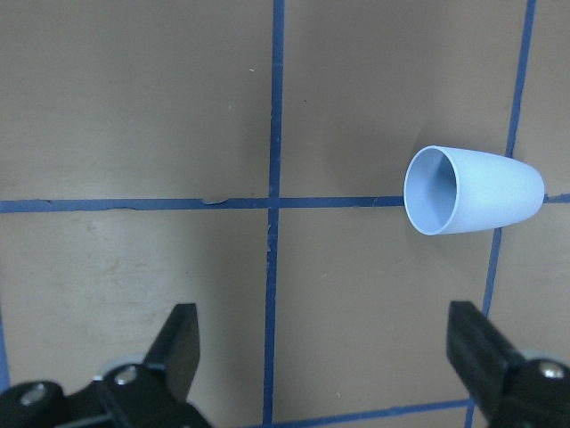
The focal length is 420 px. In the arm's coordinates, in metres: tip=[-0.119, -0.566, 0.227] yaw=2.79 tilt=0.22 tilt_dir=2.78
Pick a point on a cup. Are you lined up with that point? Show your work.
Cup: at (460, 191)
Spot straight below the gripper: (254, 203)
Gap right in the picture ≈ 0.158 m
Gap up in the picture ≈ 0.016 m
Picture right, in the arm's axes = (cos(yaw), sin(yaw)) = (cos(2.79), sin(2.79)) = (-0.939, 0.344)
Picture up, in the arm's axes = (-sin(yaw), cos(yaw)) = (-0.344, -0.939)
Move = gap right × picture right + gap up × picture up = 0.158 × (-0.939, 0.344) + 0.016 × (-0.344, -0.939) = (-0.154, 0.039) m
Goal = tip + move = (-0.119, -0.566) + (-0.154, 0.039) = (-0.273, -0.527) m
Length of the move = √((-0.154)² + 0.039²) = 0.159 m
Lined up (within 0.02 m)? 0.159 ≥ 0.02, so no
